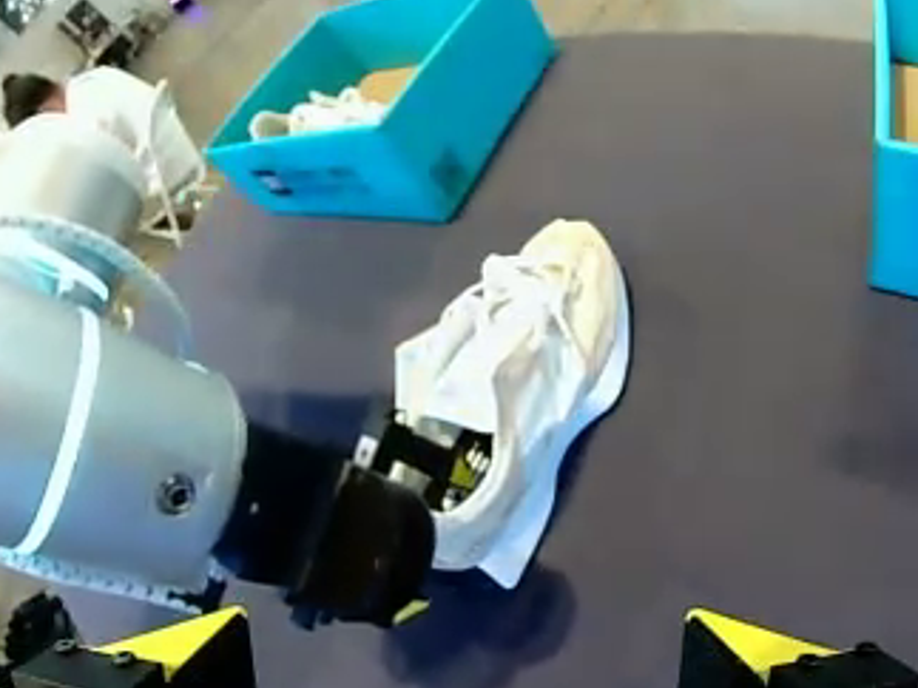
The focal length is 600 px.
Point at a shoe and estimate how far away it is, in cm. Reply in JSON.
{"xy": [521, 365], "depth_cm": 36.1}
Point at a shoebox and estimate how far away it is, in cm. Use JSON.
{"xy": [459, 46], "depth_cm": 53.7}
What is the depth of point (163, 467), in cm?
19.1
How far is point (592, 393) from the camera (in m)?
0.412
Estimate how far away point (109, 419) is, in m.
0.172
